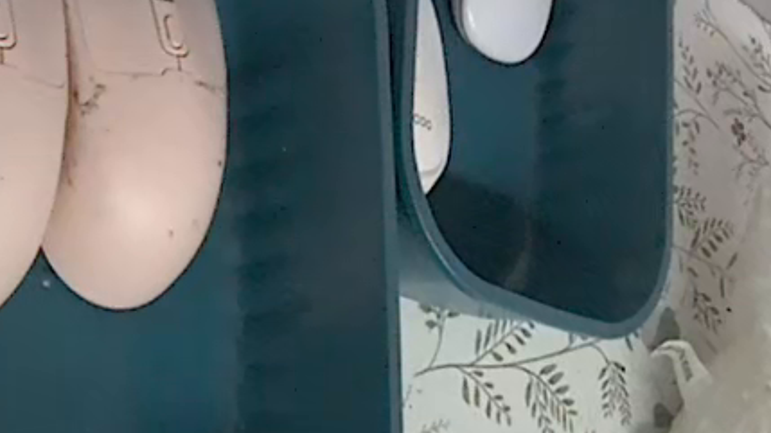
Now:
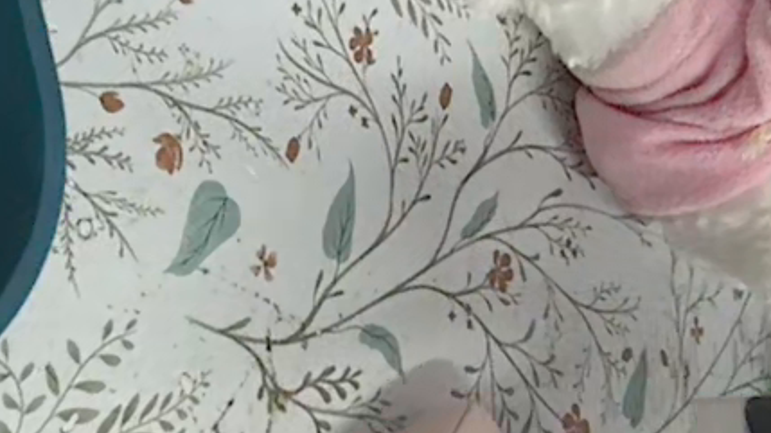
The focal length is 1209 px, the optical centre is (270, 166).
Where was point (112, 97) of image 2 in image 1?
out of view
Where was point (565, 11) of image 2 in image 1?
out of view
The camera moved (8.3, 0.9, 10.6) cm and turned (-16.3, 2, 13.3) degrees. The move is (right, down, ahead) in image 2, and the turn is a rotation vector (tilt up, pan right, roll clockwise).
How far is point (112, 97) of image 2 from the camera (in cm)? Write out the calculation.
In image 1: out of view, so can't triangulate
Depth by eye ≈ 34.5 cm
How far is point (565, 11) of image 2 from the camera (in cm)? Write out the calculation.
In image 1: out of view, so can't triangulate
Depth by eye ≈ 43.9 cm
